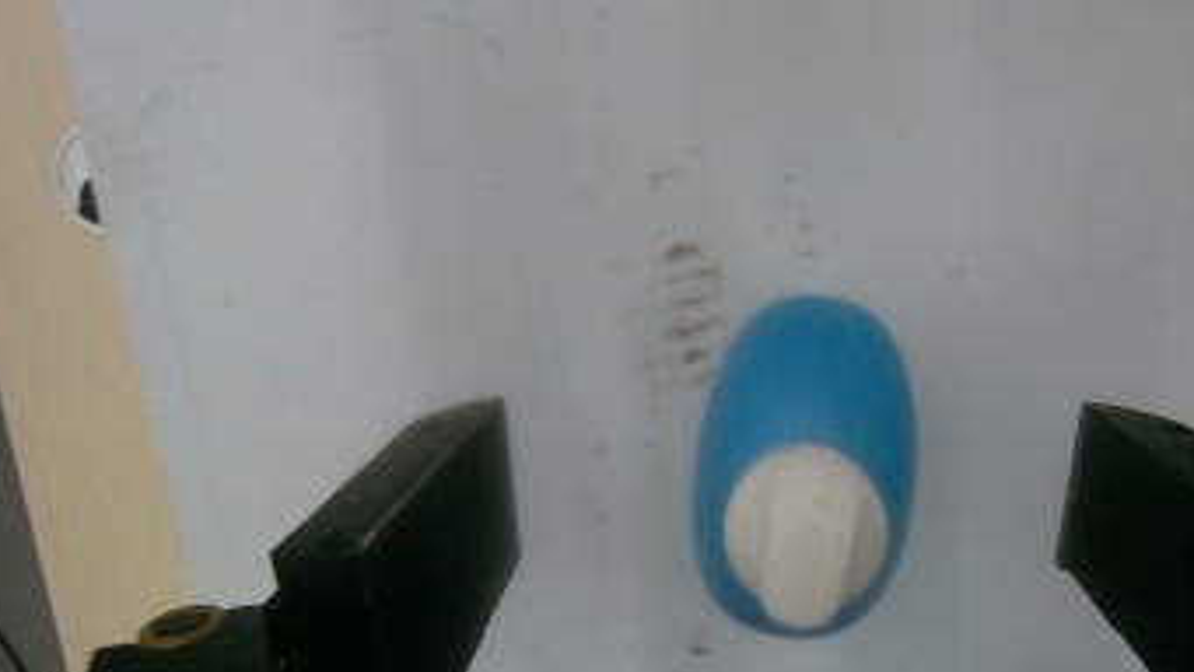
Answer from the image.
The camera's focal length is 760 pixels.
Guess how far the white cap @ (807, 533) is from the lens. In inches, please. About 5.6 in
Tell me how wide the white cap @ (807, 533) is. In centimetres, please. About 3.1 cm
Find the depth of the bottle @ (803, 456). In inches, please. About 6.0 in
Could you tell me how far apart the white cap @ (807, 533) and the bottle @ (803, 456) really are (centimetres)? About 1.7 cm
